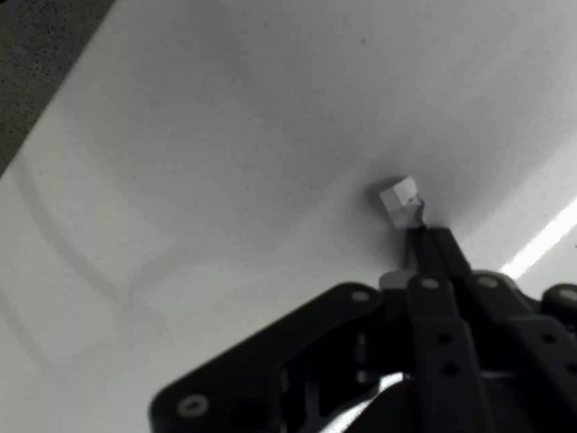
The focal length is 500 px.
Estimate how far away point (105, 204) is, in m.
0.167
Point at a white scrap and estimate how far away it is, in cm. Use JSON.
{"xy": [400, 200], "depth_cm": 16.2}
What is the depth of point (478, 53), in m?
0.150
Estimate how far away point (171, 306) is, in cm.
17.9
